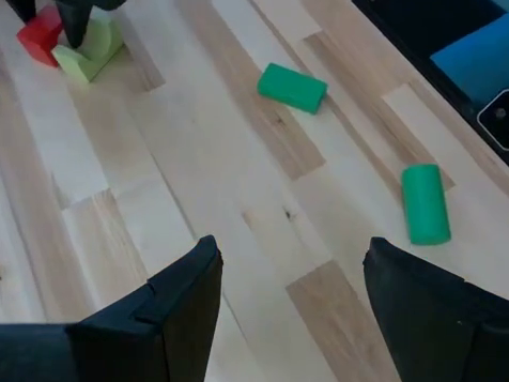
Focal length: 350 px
### is the green cylinder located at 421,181 right of your jaws? Return JSON.
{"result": true}

### Which horizontal direction in the frame leads the green cylinder to the green rectangular block located at 291,87? Return JSON.
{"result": "left"}

### From the green rectangular block located at 291,87, which vertical direction in the image leads to the green cylinder? Say up or down. Return JSON.
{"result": "down"}

